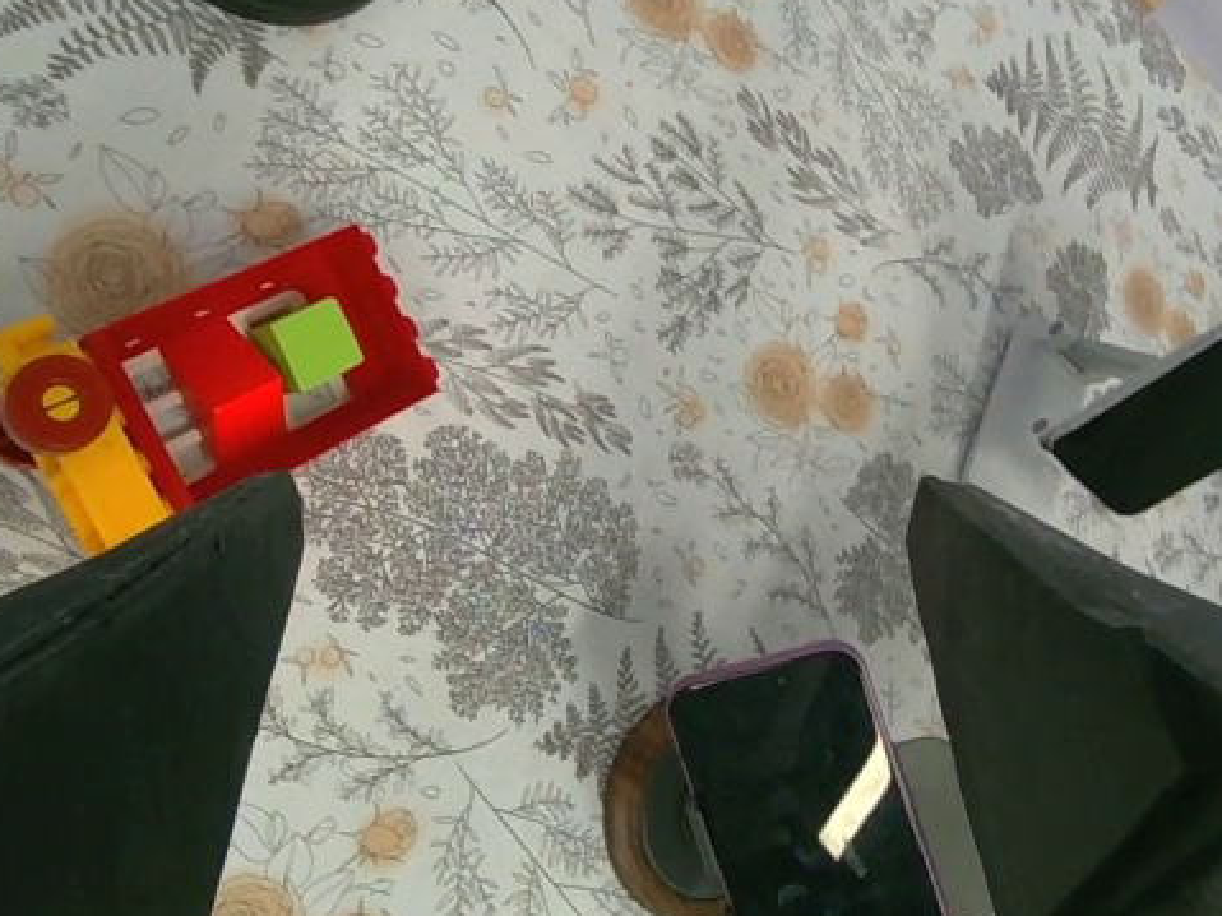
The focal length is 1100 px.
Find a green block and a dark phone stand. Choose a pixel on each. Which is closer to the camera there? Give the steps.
Green block: pixel (309, 343), depth ≈ 36.1 cm
Dark phone stand: pixel (649, 807), depth ≈ 42.7 cm
Depths: 36.1 < 42.7
Answer: green block
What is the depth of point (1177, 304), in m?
0.67
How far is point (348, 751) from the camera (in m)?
0.38
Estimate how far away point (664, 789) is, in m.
0.43
